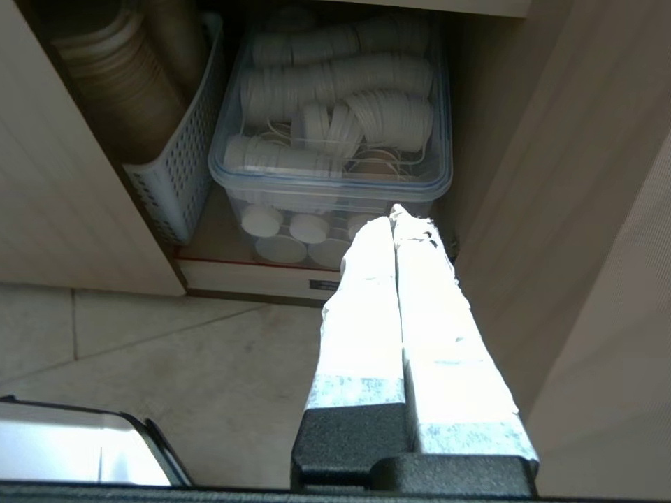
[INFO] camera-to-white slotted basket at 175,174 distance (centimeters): 64.6
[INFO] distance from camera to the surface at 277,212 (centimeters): 62.9
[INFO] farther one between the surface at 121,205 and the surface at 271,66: surface at 271,66
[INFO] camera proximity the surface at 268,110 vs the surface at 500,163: surface at 500,163
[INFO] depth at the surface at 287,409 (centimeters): 69.7
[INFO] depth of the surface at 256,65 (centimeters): 67.0
